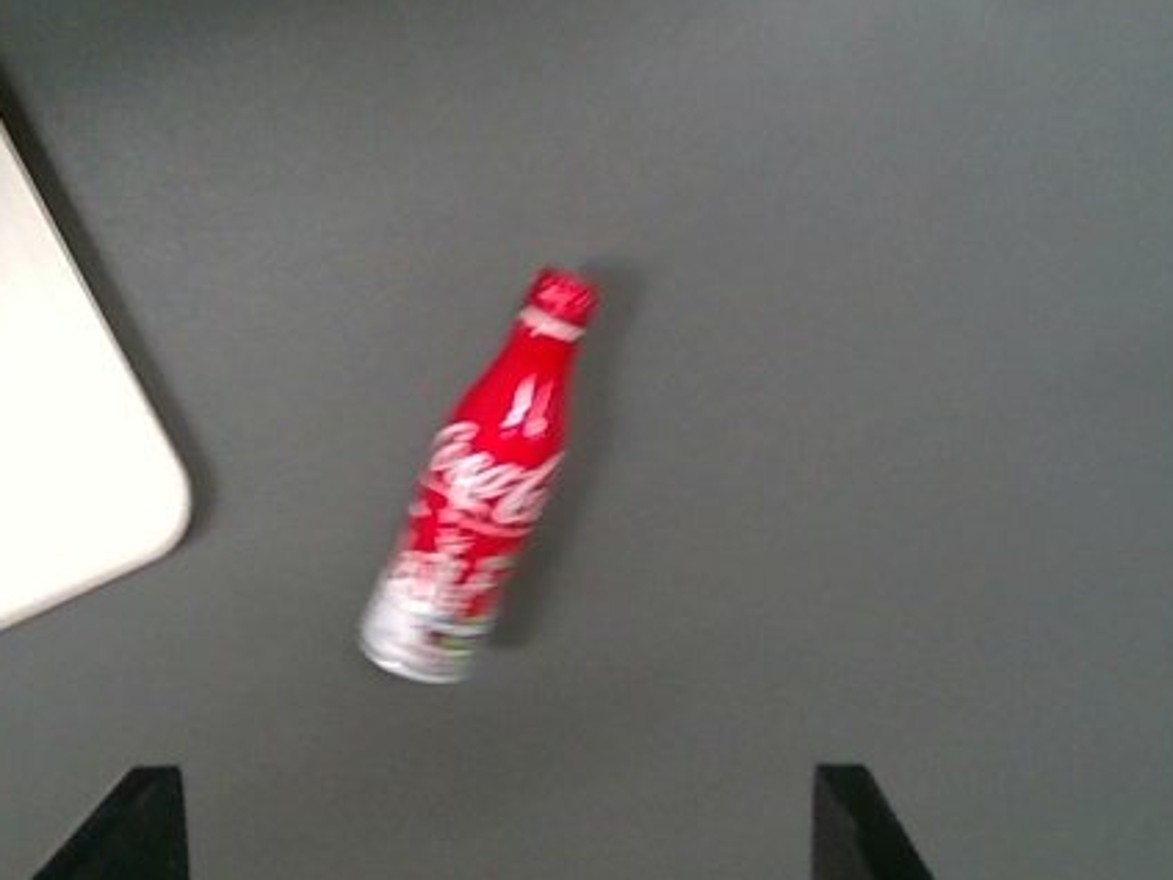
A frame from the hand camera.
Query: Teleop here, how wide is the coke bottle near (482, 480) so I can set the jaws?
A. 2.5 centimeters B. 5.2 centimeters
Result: B
